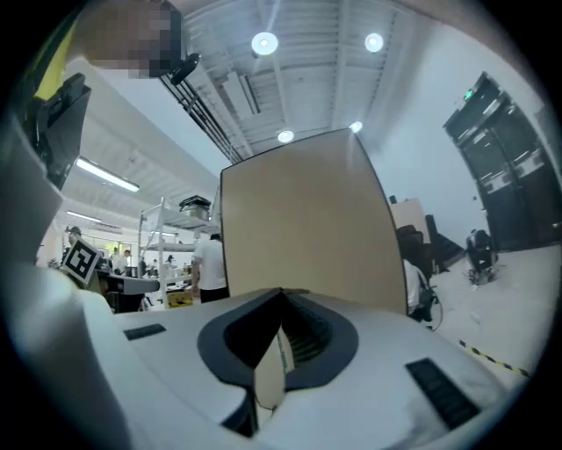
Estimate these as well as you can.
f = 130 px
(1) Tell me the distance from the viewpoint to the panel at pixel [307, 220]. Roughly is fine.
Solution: 61 centimeters
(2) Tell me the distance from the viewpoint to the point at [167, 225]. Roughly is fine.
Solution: 174 centimeters
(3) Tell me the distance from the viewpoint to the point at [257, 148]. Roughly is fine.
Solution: 517 centimeters
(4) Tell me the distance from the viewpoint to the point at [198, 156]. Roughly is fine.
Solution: 154 centimeters
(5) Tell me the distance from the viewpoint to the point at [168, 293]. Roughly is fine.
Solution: 111 centimeters
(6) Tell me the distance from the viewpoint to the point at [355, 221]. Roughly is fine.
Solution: 54 centimeters
